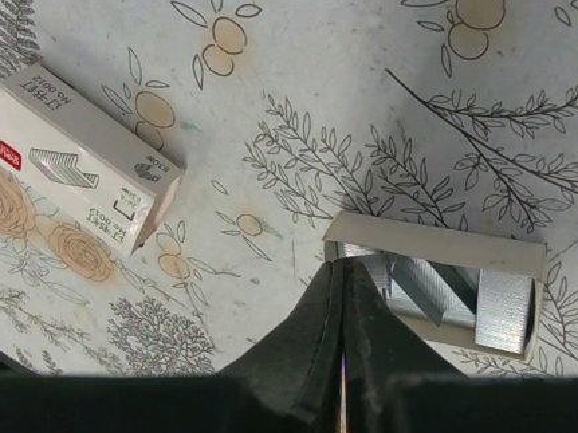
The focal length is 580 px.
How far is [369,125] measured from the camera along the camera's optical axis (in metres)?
0.14

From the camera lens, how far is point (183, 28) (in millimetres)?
148

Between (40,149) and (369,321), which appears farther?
(40,149)

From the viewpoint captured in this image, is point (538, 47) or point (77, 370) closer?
point (538, 47)

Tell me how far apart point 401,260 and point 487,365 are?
0.05m

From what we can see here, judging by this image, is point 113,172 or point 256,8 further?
point 113,172

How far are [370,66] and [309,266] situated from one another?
0.07 m

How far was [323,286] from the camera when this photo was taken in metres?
0.12

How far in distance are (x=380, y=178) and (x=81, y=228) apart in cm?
12.1

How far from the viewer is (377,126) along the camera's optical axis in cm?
14.0

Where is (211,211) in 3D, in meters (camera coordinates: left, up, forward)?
(0.023, 0.002, 0.183)

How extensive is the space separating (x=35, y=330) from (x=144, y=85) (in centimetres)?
16.3

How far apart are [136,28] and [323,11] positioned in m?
0.05

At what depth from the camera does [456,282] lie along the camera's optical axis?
144mm

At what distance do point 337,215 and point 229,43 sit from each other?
0.05 m

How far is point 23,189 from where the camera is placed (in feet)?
0.72

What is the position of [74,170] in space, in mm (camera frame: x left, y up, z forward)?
(61, 13, 173)

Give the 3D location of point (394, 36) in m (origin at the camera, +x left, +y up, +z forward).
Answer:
(-0.023, 0.040, 0.125)

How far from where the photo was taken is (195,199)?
0.18m

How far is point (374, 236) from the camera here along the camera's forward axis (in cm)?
14.9

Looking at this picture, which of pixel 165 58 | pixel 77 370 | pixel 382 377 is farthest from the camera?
pixel 77 370

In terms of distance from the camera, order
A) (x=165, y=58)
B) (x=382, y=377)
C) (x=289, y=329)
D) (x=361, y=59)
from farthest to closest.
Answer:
(x=165, y=58)
(x=361, y=59)
(x=289, y=329)
(x=382, y=377)

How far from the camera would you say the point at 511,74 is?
0.389 feet
